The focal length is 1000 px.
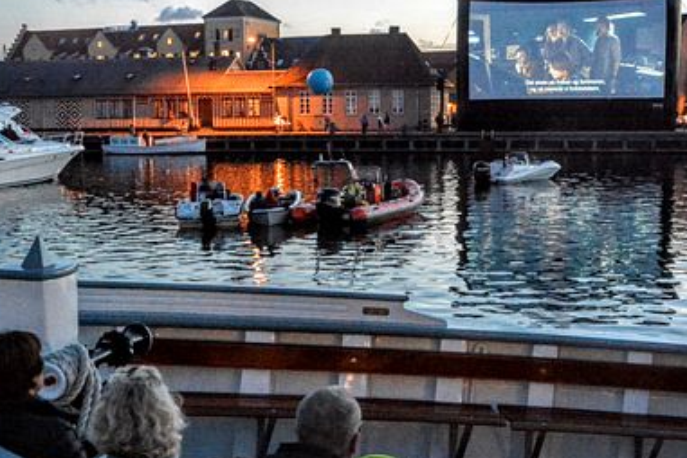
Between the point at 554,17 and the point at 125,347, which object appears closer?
the point at 125,347

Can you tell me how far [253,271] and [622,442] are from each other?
61.3 ft

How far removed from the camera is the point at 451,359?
20.8ft

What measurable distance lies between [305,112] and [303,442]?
2982 inches

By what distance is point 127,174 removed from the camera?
5446 centimetres

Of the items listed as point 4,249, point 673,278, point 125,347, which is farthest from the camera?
point 4,249

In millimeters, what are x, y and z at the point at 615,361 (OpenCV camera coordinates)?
(1722, 838, 6231)

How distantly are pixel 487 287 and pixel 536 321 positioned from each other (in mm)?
3774

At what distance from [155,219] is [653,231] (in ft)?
54.2

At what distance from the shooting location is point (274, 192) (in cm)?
3200

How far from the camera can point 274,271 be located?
2451 centimetres

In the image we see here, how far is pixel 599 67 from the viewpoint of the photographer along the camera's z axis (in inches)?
2532

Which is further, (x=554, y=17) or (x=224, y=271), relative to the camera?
(x=554, y=17)

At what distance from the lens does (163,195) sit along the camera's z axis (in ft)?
140

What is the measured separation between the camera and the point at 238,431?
6687 millimetres

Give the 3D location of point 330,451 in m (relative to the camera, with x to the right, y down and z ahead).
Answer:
(-0.04, 0.65, 2.92)

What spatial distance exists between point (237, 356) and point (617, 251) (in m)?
21.7

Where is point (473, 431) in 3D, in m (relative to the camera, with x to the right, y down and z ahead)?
(0.84, 1.31, 6.41)

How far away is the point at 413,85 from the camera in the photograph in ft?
250

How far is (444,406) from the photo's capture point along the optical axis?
6.28 m

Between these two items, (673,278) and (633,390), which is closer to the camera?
(633,390)

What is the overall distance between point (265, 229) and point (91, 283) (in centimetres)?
2319

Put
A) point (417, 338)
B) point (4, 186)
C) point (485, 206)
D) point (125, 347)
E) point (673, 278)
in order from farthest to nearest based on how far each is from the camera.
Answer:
point (4, 186), point (485, 206), point (673, 278), point (417, 338), point (125, 347)
